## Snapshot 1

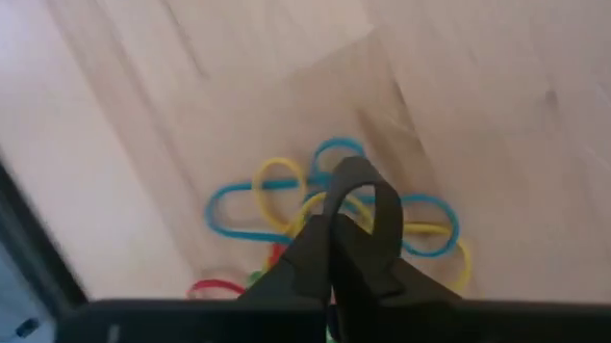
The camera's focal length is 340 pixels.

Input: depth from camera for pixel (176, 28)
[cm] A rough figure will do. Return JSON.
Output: {"result_cm": 13}
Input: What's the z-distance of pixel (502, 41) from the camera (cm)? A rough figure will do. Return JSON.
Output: {"result_cm": 11}
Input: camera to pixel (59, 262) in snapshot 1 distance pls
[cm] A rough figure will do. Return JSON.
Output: {"result_cm": 17}
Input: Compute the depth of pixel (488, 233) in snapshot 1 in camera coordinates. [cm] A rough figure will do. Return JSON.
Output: {"result_cm": 13}
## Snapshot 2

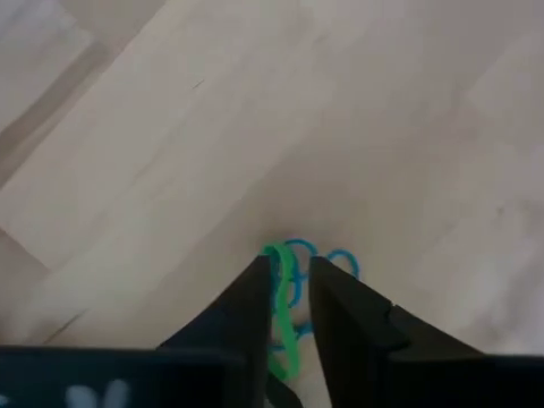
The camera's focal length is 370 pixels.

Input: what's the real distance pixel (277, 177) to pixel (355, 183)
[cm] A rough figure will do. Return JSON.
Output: {"result_cm": 4}
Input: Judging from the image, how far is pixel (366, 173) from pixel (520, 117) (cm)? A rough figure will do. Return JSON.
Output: {"result_cm": 9}
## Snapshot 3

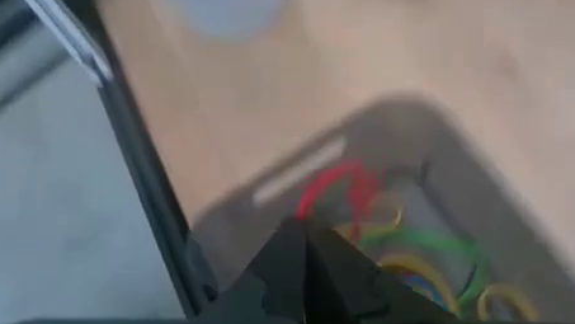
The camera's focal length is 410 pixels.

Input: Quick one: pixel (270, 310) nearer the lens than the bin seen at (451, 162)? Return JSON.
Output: {"result": true}
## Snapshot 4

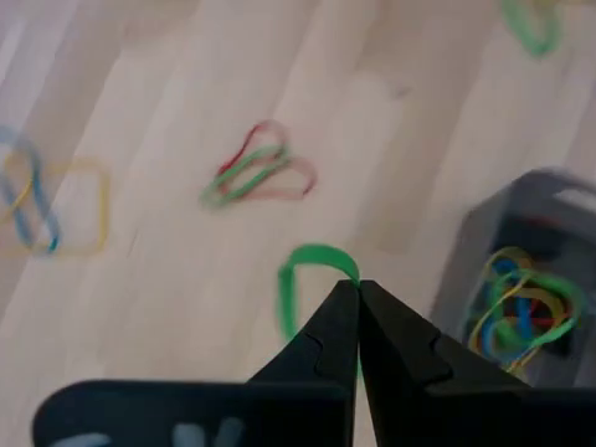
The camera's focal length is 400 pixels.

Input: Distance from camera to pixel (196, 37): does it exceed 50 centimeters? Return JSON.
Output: {"result": false}
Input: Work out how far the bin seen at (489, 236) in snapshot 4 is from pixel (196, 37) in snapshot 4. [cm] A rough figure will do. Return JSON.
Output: {"result_cm": 27}
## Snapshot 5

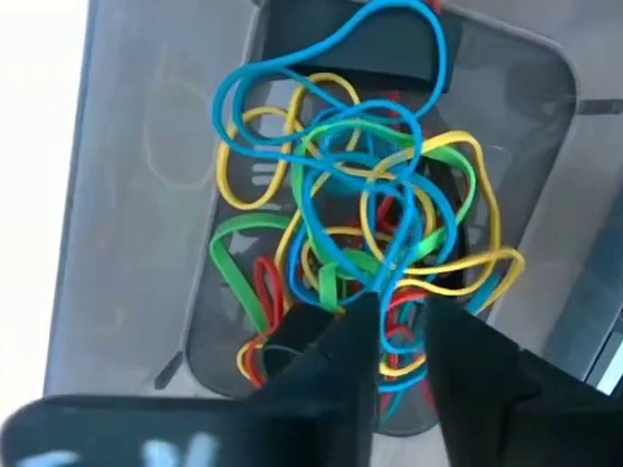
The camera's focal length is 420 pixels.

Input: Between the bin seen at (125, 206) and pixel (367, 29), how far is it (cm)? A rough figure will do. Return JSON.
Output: {"result_cm": 11}
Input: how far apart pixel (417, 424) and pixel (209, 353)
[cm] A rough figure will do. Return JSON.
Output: {"result_cm": 10}
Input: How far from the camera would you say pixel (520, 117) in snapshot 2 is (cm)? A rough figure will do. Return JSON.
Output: {"result_cm": 20}
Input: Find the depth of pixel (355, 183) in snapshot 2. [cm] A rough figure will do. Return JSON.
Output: {"result_cm": 20}
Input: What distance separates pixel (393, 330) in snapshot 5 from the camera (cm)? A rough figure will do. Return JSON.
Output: {"result_cm": 14}
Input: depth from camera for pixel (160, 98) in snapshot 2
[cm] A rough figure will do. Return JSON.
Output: {"result_cm": 18}
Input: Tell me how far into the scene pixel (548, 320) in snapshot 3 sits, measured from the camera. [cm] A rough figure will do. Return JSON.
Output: {"result_cm": 22}
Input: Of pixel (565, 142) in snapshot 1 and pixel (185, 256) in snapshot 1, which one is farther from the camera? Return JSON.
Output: {"result": "pixel (185, 256) in snapshot 1"}
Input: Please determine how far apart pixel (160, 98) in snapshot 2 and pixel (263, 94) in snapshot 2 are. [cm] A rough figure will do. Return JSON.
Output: {"result_cm": 5}
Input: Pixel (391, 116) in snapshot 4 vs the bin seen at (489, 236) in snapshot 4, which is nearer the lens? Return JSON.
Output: {"result": "bin seen at (489, 236) in snapshot 4"}
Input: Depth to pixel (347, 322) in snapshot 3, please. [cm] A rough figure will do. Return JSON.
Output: {"result_cm": 7}
